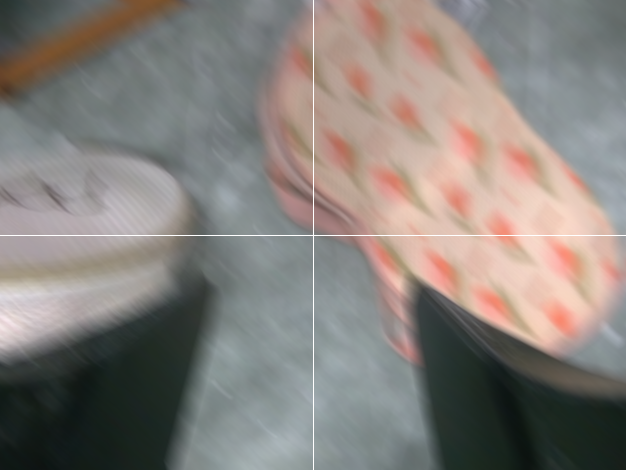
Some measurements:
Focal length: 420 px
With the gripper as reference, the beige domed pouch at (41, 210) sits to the left.
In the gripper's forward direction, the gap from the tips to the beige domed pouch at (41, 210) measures 0.084m.
